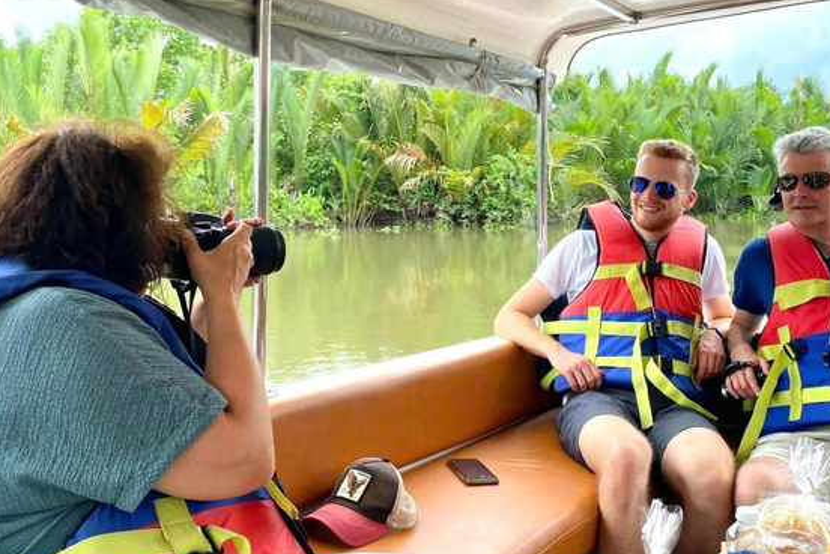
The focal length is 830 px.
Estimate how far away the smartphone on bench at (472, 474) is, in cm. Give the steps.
Endpoints: (446, 461), (498, 483)
Physical span ≈ 17.2 cm
Span in the image = sqrt((498 - 446)^2 + (483 - 461)^2) = 56 px
Distance from the camera = focal length * physical span / span in the image = 830 * 17.2 / 56 = 254.9 cm
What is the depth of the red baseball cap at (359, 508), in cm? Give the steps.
Endpoints: (302, 525), (405, 486)
Physical span ≈ 27.8 cm
Span in the image = sqrt((405 - 302)^2 + (525 - 486)^2) = 110 px
Distance from the camera = focal length * physical span / span in the image = 830 * 27.8 / 110 = 209.8 cm
